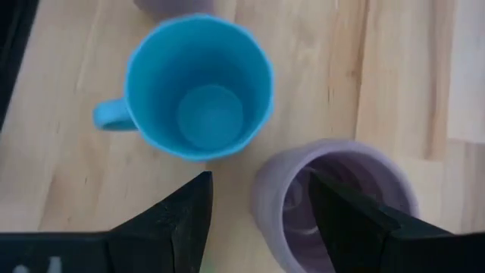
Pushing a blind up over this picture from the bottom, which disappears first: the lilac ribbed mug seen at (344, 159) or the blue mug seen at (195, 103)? the lilac ribbed mug
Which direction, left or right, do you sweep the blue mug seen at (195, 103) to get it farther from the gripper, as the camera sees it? left
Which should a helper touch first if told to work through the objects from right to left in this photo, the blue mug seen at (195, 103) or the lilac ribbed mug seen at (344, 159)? the lilac ribbed mug
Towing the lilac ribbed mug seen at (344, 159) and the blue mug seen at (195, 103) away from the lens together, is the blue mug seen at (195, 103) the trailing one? no
